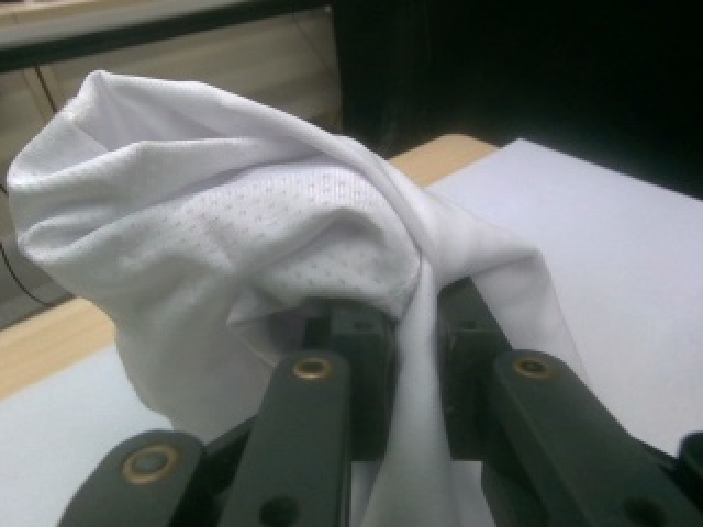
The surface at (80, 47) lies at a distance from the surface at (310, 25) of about 89.0 cm.
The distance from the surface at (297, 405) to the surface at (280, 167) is 5.2 cm.
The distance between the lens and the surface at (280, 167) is 9.8 cm.
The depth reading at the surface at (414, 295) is 9.2 cm.
